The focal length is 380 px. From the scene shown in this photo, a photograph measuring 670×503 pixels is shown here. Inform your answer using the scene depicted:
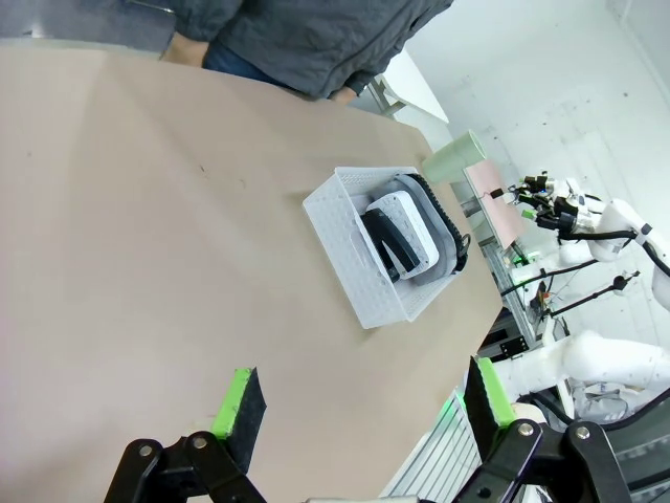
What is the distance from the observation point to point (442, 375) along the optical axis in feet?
2.001

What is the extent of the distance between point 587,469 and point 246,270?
36.2cm

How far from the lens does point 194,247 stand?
13.90 inches

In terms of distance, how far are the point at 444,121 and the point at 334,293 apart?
5.166 feet

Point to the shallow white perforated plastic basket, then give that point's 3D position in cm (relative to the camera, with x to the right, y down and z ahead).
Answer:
(351, 267), at (2.1, 1.4, 48.7)

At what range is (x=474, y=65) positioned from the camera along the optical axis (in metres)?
2.503

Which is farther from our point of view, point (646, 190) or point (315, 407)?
point (646, 190)

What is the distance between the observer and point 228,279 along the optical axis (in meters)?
0.370

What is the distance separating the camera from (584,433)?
0.079 metres

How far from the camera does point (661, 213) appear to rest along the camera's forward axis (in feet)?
6.612

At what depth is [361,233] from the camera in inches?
18.06

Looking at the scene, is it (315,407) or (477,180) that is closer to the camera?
(315,407)

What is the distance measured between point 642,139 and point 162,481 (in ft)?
10.042

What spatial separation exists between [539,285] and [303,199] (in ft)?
8.237

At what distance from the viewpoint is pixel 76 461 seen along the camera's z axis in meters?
0.195

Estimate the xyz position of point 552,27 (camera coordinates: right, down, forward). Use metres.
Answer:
(1.572, -1.657, 2.063)

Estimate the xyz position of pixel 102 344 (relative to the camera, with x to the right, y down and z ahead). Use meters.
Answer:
(-0.179, 0.067, 0.250)

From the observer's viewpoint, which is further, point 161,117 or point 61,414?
point 161,117
